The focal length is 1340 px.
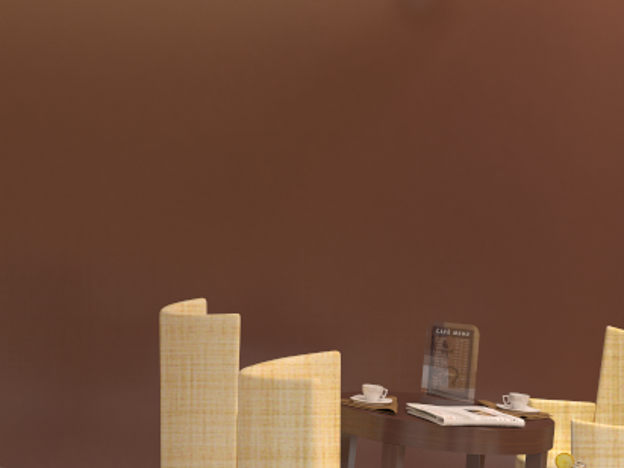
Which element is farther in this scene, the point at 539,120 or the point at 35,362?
the point at 539,120

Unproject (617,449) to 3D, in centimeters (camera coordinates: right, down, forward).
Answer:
(119, 84, 537)

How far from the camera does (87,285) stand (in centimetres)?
631

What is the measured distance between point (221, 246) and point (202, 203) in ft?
0.75

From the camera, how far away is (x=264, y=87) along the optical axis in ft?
21.6

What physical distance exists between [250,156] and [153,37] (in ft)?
2.46

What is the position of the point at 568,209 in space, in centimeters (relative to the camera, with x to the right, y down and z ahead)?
(131, -13, 697)

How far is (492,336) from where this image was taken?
22.7 feet

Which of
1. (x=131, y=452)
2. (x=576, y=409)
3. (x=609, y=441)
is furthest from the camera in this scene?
(x=131, y=452)

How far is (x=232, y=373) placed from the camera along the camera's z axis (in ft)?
15.6

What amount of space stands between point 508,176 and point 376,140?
72 centimetres

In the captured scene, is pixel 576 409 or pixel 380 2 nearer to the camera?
pixel 576 409

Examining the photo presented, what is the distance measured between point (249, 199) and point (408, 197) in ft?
2.69

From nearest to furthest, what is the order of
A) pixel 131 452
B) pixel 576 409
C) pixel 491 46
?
pixel 576 409 < pixel 131 452 < pixel 491 46

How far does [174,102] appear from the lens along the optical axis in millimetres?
6427

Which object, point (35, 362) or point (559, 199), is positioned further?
point (559, 199)

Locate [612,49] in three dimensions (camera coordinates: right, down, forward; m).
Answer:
(1.54, -0.95, 6.99)

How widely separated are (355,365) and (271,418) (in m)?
3.66

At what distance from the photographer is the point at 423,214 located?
681 centimetres

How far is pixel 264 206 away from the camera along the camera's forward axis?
6592 millimetres

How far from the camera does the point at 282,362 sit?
3575 mm

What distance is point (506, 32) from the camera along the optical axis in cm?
688

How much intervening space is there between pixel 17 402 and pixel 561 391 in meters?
2.75
